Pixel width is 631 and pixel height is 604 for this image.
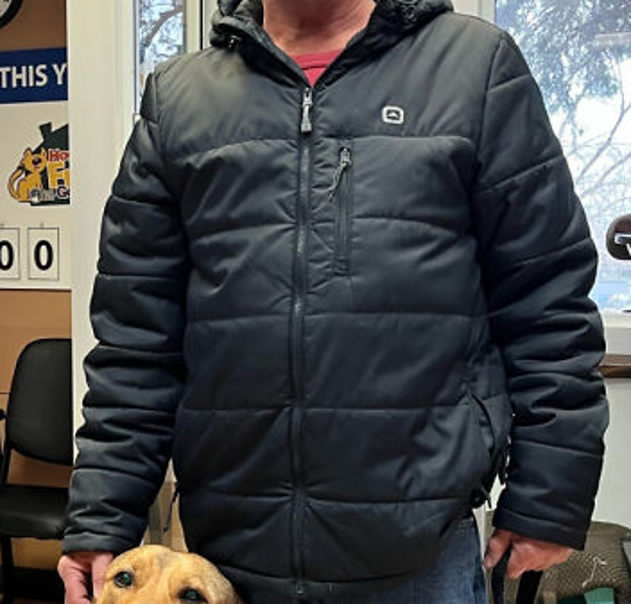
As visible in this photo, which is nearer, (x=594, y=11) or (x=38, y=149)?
(x=594, y=11)

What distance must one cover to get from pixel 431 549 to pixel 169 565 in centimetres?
31

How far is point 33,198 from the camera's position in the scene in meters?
4.20

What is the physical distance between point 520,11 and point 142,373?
0.98m

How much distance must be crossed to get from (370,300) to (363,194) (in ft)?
0.42

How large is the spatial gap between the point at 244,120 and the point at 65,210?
2.68 m

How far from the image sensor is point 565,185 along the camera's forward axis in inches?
62.6

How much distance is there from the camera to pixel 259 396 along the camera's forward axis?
1532mm

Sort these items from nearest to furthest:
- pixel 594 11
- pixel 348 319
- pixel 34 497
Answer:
pixel 348 319 < pixel 594 11 < pixel 34 497

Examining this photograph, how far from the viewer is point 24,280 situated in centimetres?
425

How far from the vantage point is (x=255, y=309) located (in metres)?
1.54

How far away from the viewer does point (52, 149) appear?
13.7ft

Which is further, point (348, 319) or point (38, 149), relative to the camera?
point (38, 149)

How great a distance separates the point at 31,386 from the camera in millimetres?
4078

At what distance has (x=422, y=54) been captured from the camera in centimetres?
159

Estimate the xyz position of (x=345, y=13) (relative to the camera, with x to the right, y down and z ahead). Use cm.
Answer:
(4, -36, 166)

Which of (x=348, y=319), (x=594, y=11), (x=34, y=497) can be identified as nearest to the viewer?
(x=348, y=319)

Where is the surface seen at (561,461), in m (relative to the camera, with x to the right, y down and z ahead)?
(0.29, 0.19, 1.54)

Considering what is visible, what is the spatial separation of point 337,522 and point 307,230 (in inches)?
13.5

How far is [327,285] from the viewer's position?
152 cm

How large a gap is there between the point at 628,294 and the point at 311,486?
90cm

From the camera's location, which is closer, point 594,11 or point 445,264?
point 445,264

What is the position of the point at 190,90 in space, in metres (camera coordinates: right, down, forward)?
(-0.16, -0.27, 1.66)
